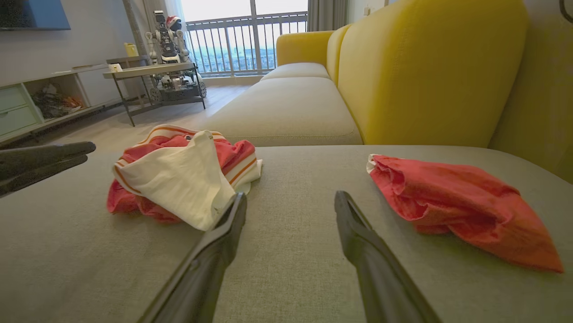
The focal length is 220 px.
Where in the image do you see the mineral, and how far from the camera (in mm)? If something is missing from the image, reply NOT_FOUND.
NOT_FOUND
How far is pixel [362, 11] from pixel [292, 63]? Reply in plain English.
The direct distance between pixel [362, 11] and pixel [292, 63] works out to 828 mm.
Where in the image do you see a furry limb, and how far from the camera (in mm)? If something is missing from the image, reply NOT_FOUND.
NOT_FOUND
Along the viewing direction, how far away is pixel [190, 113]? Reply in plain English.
The distance between the lens and pixel [190, 113] is 2276 mm.
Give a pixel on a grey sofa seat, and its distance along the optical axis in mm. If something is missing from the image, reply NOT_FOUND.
[291, 269], 213 mm
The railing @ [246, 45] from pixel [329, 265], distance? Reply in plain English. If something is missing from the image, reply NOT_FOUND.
Measured point to point, the railing @ [246, 45] and pixel [329, 265] are 4192 mm apart.
